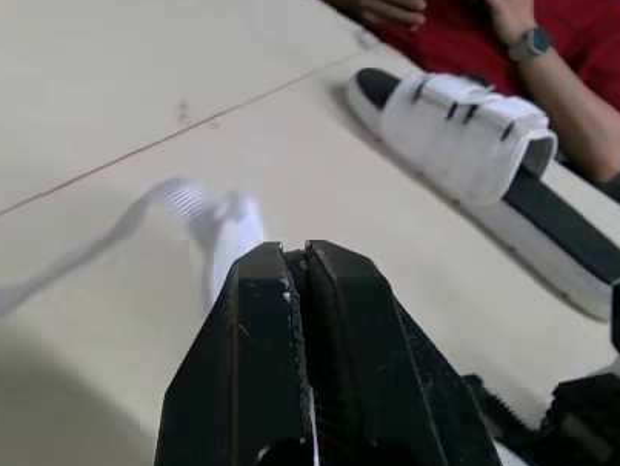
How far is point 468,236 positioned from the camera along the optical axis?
44.3 cm

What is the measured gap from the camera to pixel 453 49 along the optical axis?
3.260ft

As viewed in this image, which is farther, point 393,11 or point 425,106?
point 393,11

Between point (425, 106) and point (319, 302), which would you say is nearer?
point (319, 302)

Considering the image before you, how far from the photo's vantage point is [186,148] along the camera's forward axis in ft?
1.133

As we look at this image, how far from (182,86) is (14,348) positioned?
0.789 ft

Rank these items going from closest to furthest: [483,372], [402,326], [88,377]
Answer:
1. [402,326]
2. [88,377]
3. [483,372]

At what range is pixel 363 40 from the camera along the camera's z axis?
0.667 m

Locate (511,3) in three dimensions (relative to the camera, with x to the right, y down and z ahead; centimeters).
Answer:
(30.5, -35.0, 94.6)

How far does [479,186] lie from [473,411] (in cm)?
39.9

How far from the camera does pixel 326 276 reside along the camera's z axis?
0.264ft

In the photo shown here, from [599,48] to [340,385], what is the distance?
1122 mm

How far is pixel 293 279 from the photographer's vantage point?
83 mm

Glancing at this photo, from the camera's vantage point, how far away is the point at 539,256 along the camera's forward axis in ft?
1.456

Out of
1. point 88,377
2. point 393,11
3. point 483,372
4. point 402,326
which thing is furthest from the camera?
point 393,11

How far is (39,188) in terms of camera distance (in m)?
0.262

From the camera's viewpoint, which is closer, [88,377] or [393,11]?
[88,377]

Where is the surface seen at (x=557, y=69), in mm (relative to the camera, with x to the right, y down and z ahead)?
(381, -253, 973)

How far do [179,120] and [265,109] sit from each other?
0.276 ft

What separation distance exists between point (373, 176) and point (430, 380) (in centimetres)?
37.4

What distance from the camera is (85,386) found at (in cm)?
20.4

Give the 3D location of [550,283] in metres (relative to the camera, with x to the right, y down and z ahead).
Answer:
(0.169, 0.036, 0.452)

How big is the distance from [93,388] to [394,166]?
31.2cm
